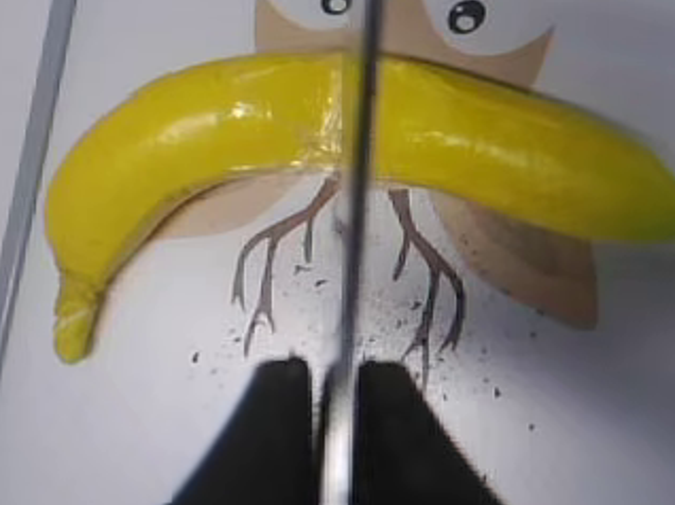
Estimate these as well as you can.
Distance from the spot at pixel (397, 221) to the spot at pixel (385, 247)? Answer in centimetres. About 0.8 cm
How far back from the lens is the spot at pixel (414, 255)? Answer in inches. About 11.8 in
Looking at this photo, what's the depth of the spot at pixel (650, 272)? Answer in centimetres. About 29.2 cm
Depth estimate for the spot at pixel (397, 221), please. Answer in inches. About 11.8 in
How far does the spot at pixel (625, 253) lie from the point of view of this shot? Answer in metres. About 0.292 m
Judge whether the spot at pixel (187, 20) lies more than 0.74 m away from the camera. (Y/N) N
